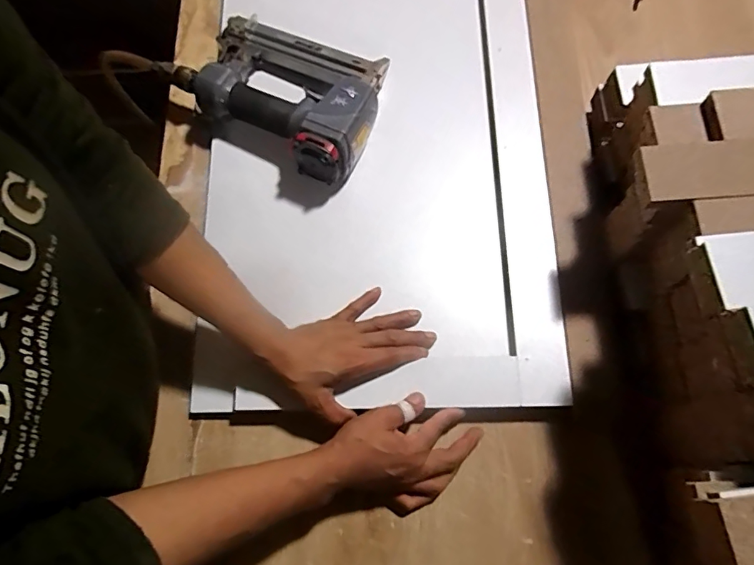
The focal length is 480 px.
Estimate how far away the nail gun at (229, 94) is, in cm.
54.8
